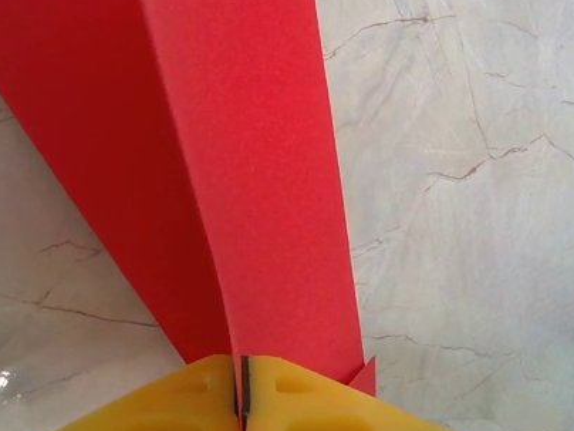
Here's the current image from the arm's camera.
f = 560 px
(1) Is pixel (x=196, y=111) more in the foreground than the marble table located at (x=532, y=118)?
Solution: Yes.
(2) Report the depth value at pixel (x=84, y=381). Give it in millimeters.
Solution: The camera is 110 millimeters from pixel (x=84, y=381).
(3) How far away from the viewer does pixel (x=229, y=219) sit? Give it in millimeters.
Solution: Roughly 122 millimeters.
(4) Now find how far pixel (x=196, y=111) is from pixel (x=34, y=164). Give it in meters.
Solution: Around 0.033 meters, point to point.
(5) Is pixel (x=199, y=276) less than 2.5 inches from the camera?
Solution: No.
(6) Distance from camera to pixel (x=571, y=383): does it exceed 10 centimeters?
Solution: Yes.
